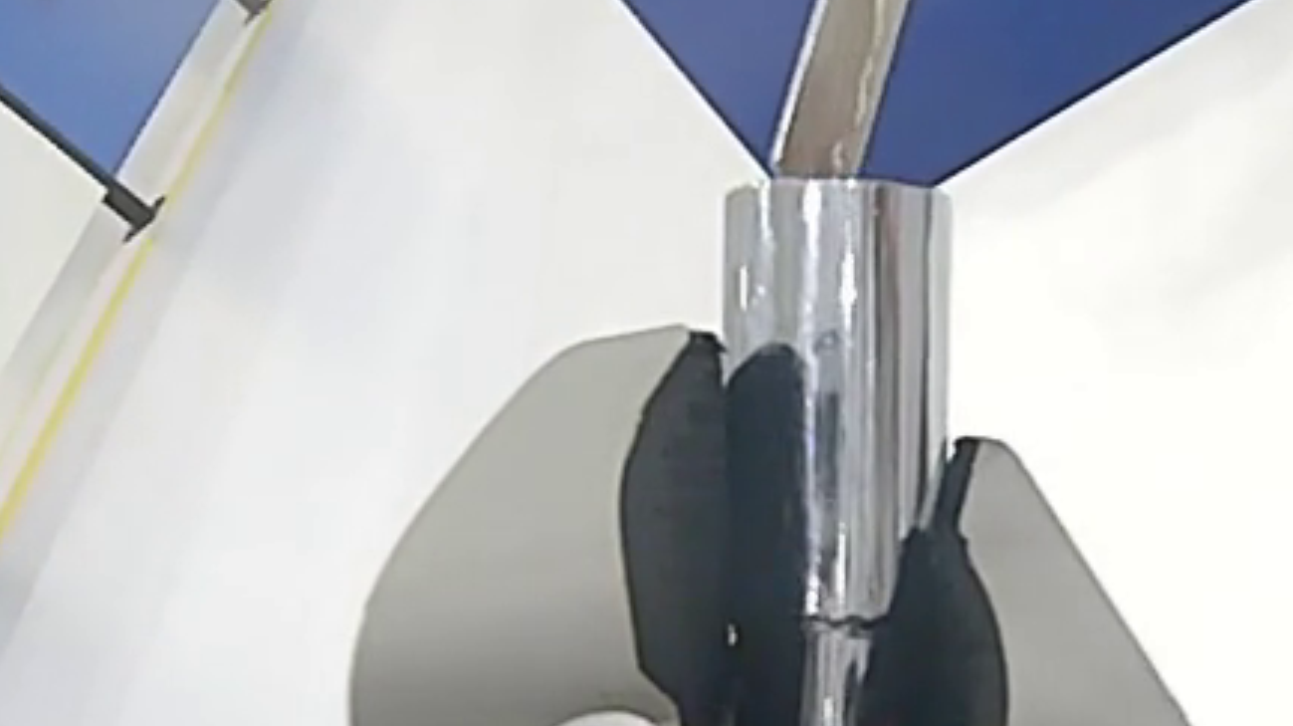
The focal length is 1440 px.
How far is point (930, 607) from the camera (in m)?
0.112
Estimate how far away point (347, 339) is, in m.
2.748
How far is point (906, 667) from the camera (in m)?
0.111
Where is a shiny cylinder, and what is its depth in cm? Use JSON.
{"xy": [831, 318], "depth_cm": 11.3}
